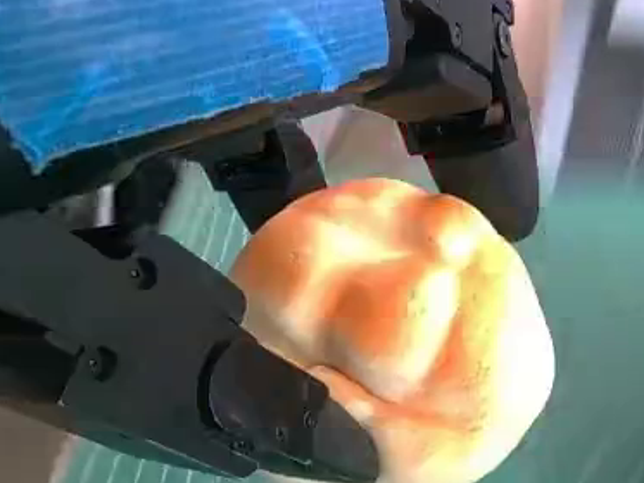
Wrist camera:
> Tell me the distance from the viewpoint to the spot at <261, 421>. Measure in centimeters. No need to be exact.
roughly 10 centimetres
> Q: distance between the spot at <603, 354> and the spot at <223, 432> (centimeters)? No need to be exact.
roughly 26 centimetres
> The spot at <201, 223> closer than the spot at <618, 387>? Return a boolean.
false
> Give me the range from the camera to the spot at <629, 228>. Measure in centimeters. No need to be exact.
roughly 39 centimetres
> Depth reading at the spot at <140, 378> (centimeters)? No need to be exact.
roughly 8 centimetres
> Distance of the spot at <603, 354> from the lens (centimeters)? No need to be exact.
roughly 31 centimetres
